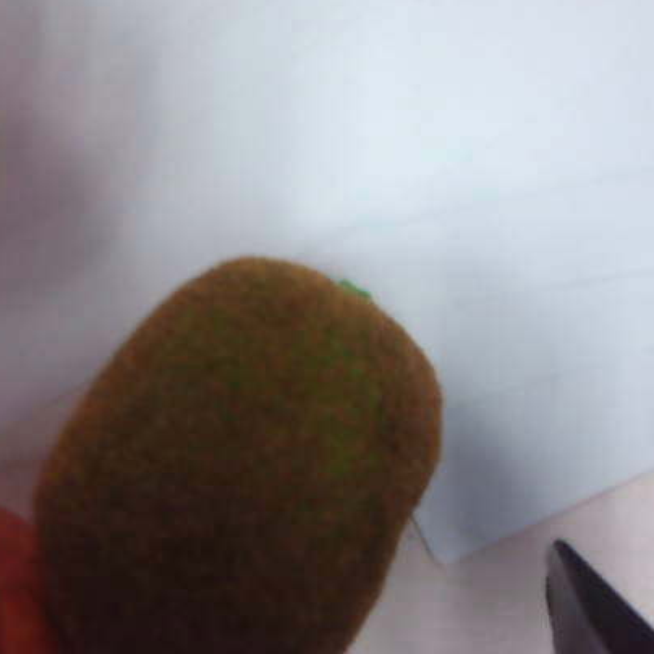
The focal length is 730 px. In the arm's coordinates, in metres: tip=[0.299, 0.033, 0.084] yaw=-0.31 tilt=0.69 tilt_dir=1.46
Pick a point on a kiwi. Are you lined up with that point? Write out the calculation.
Kiwi: at (237, 475)
Where the gripper would land if it went straight down: (267, 540)
Offset right in the picture ≈ -0.005 m
Offset up in the picture ≈ 0.008 m
Picture right, in the arm's axes = (cos(yaw), sin(yaw)) = (cos(-0.31), sin(-0.31)) = (0.952, -0.305)
Picture up, in the arm's axes = (-sin(yaw), cos(yaw)) = (0.305, 0.952)
Move = offset right × picture right + offset up × picture up = -0.005 × (0.952, -0.305) + 0.008 × (0.305, 0.952) = (-0.002, 0.009) m
Goal = tip + move = (0.299, 0.033) + (-0.002, 0.009) = (0.297, 0.042) m
Length of the move = √((-0.002)² + 0.009²) = 0.009 m
Lined up (within 0.02 m)? 0.009 < 0.02, so yes
